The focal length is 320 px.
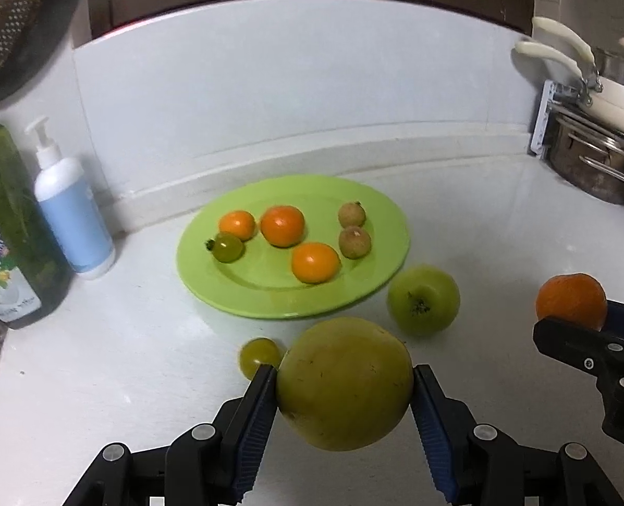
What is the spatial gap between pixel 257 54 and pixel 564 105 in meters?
0.514

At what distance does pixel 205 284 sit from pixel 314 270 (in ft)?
0.294

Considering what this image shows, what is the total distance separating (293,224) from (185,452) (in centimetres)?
23.1

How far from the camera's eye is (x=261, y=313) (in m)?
0.219

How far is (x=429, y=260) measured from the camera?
279 millimetres

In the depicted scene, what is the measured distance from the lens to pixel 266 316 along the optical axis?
21.8 centimetres

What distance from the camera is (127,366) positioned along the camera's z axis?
0.688ft

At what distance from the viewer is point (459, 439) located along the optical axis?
6.5 cm

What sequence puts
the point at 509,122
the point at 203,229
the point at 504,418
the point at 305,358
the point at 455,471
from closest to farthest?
the point at 455,471 < the point at 305,358 < the point at 504,418 < the point at 203,229 < the point at 509,122

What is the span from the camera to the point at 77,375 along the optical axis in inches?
7.96

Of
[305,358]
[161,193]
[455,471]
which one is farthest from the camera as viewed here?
[161,193]

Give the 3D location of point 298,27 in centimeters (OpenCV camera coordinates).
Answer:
(-2.3, -26.3, 30.4)

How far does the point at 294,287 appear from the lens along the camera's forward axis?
253mm

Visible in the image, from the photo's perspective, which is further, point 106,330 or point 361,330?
point 106,330

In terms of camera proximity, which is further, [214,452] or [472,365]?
[472,365]

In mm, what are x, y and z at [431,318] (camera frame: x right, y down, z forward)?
(76, 41, 191)

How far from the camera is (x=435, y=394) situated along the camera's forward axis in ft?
0.285

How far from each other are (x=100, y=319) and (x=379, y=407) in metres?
0.274

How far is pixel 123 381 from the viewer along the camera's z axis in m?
0.199

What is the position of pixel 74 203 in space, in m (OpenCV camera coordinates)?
(-0.232, -0.056, 0.248)

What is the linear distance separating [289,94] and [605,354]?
385 millimetres

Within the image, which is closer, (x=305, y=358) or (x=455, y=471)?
(x=455, y=471)
